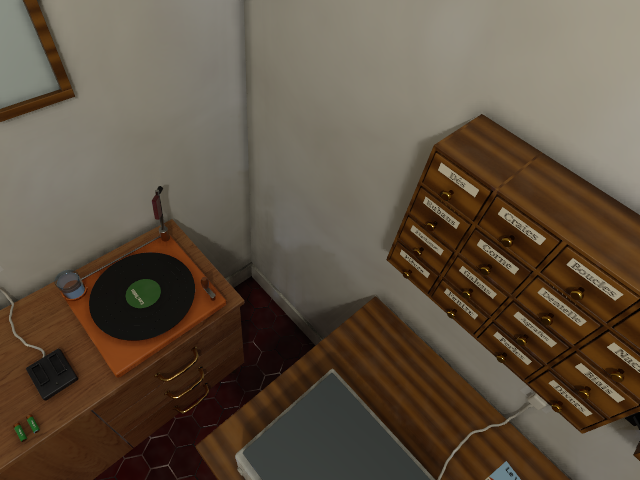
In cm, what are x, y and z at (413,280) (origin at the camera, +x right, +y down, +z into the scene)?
(21.2, 9.2, 98.1)

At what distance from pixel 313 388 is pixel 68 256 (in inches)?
34.24

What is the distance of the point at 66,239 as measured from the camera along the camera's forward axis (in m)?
1.28

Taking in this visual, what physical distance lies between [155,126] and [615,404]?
1254 mm

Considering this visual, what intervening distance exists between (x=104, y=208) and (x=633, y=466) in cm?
152.7

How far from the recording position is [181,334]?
126.0 centimetres

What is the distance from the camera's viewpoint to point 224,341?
4.913ft

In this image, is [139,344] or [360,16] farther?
[139,344]

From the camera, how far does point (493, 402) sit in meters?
1.25

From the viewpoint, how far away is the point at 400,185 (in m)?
1.08

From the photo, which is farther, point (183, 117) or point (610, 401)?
point (183, 117)

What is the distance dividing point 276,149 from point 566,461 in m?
1.23

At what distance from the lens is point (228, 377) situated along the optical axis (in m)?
1.95

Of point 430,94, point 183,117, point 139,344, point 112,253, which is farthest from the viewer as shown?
point 112,253

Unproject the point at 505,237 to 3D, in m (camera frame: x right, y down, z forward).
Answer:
(0.303, -0.004, 0.706)

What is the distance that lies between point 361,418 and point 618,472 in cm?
62.6

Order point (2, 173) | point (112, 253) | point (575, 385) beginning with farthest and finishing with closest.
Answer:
point (112, 253) → point (2, 173) → point (575, 385)

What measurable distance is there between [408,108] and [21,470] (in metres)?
1.32

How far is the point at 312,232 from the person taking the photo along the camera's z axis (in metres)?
1.55

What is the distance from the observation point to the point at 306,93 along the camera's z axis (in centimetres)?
117.3

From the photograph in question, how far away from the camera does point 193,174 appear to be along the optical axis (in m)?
1.48

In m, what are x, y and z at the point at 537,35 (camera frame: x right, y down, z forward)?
(0.339, -0.319, 0.673)
